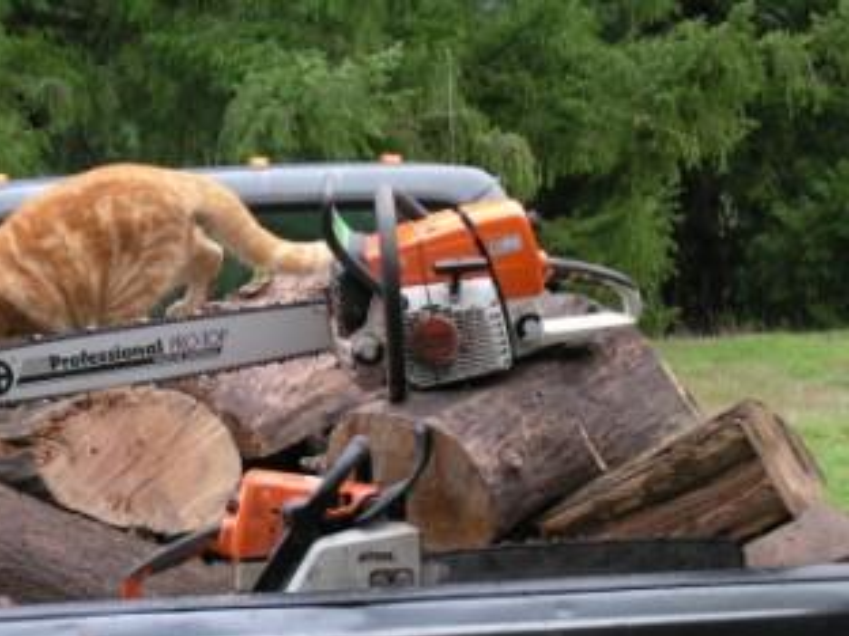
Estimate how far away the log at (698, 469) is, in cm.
422.5
